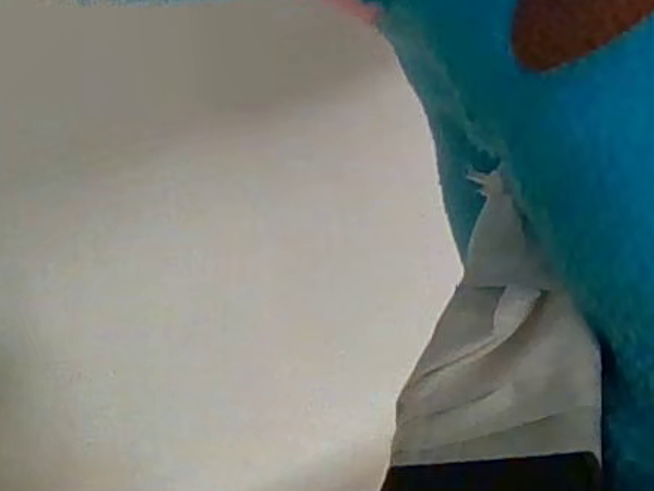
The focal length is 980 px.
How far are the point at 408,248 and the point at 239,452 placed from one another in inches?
2.79

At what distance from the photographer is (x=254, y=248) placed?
0.27 metres

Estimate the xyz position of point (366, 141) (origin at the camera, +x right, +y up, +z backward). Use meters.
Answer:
(0.012, 0.030, -0.283)

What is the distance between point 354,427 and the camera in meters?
0.28

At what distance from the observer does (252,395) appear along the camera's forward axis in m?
0.28

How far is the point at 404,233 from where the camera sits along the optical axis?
28.4cm

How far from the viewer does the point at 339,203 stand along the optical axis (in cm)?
28.0

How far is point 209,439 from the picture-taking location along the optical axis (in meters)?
0.27

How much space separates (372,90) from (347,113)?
0.037ft

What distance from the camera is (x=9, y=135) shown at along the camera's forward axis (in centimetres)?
28.7

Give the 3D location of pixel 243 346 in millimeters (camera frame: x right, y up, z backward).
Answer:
(-20, -26, -273)

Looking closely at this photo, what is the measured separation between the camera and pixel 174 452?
0.26 m

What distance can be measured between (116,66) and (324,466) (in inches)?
4.94
